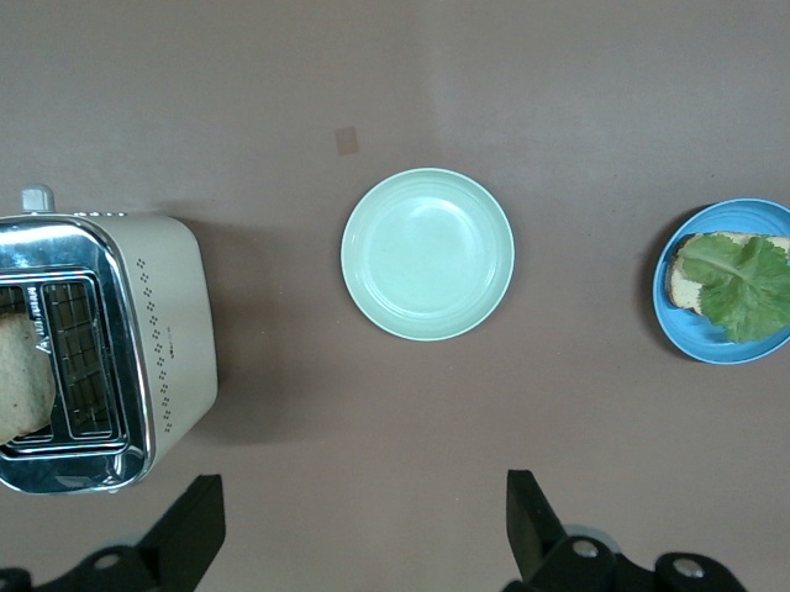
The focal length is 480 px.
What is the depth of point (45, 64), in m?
0.533
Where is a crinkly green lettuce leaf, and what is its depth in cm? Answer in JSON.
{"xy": [746, 284], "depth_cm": 54.1}
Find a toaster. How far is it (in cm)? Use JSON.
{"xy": [161, 333], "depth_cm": 44.6}
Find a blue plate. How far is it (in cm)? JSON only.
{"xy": [717, 352], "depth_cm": 58.5}
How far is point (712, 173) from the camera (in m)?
0.561
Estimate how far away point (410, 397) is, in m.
0.608
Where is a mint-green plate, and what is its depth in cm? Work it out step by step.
Position in the image: (426, 252)
Edges: (340, 254), (515, 254)
Span in pixels = 515 − 340 = 175 px
Actual span ≈ 20.4 cm
Depth = focal length × actual span ÷ span in pixels = 480 × 20.4 ÷ 175 = 56.0 cm
